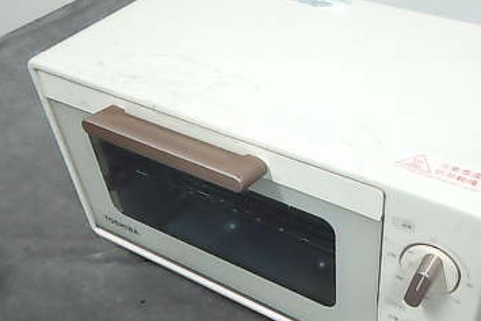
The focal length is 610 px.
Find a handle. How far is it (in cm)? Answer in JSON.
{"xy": [235, 171], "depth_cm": 37.5}
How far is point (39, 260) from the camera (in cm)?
59.5
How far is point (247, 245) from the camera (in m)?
0.47
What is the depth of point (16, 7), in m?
1.19
